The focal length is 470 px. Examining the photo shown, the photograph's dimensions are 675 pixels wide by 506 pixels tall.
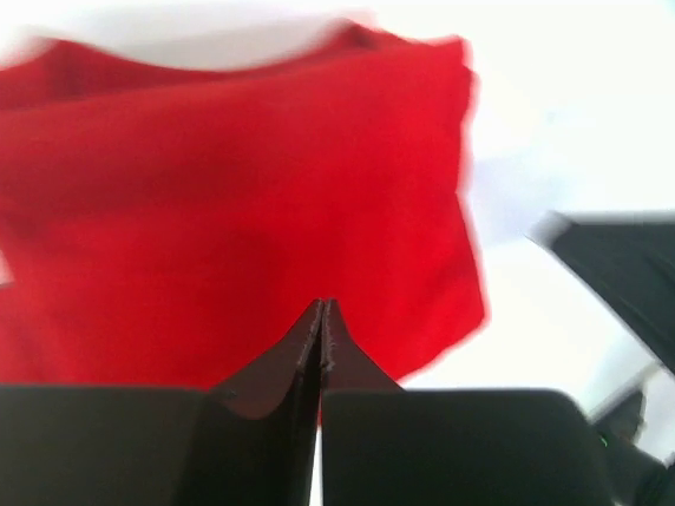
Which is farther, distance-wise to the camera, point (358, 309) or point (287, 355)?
point (358, 309)

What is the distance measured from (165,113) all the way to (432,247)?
16.7 cm

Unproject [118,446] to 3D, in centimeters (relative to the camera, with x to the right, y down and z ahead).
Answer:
(-1.5, 1.3, 3.2)

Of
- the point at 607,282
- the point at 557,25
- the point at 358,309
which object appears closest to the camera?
the point at 607,282

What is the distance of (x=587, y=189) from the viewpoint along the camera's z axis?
0.39 m

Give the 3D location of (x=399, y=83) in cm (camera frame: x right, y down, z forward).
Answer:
(3.1, -8.5, 23.1)

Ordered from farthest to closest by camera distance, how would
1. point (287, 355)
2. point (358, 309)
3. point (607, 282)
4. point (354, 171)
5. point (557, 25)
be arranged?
point (557, 25), point (358, 309), point (354, 171), point (607, 282), point (287, 355)

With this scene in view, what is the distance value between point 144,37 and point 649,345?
0.23 m

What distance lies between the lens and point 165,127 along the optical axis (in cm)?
18.1

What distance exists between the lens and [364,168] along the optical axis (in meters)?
0.23

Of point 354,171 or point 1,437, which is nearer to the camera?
point 1,437

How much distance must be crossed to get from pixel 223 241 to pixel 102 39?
0.09 m

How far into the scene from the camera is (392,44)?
242mm

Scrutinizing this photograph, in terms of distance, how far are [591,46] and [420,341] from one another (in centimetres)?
26.0

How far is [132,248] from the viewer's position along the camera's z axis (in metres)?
0.19

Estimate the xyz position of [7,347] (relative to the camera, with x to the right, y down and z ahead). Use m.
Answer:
(-0.134, 0.038, 0.187)

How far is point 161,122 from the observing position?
0.18 metres

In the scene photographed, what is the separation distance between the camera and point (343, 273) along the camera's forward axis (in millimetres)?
250

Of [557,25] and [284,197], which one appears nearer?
[284,197]

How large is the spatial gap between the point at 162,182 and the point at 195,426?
0.557 ft

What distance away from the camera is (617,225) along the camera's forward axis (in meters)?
0.17

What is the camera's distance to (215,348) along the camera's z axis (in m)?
0.22

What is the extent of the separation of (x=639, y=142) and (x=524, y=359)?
0.738 ft
